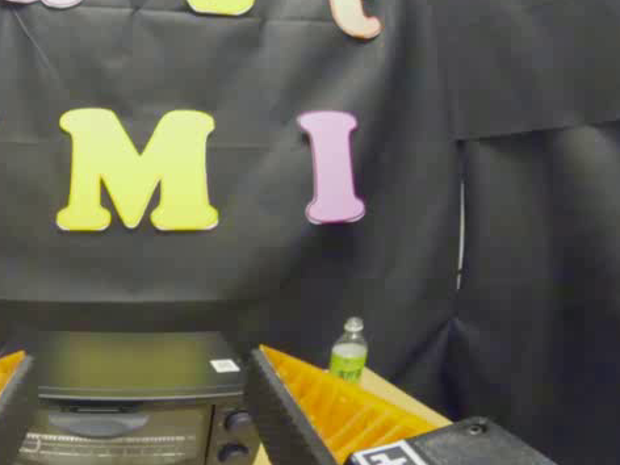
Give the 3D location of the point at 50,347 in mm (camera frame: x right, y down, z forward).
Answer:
(-327, 186, 477)

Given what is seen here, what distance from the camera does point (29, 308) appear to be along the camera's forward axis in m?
0.708

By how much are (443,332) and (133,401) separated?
0.927 m

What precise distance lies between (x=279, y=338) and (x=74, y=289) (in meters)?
0.465

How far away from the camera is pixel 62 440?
366 millimetres

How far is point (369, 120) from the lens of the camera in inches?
41.96

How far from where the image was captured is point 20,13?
2.428 feet

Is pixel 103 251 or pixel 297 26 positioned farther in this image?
pixel 297 26

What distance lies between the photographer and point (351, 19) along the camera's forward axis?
1.119 meters

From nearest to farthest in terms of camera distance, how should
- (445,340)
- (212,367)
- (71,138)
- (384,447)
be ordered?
(384,447) < (212,367) < (71,138) < (445,340)

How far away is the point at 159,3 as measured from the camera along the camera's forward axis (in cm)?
90.5

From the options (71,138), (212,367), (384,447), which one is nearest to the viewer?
(384,447)

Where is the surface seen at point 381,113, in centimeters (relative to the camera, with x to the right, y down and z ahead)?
(20.4, -34.0, 108.4)

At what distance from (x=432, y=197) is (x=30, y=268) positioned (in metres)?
0.985

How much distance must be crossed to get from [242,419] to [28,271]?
0.590 metres

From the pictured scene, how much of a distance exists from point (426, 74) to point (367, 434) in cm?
125.3

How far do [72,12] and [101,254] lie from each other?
69.1 centimetres

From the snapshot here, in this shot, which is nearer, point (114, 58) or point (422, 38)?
point (114, 58)

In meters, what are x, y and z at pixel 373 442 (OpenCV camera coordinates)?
(0.021, 0.059, 0.097)

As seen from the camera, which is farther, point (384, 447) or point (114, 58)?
point (114, 58)

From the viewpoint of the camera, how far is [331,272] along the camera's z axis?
101.0cm

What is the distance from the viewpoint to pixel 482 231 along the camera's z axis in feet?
3.578

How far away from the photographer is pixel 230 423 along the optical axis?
42.2cm
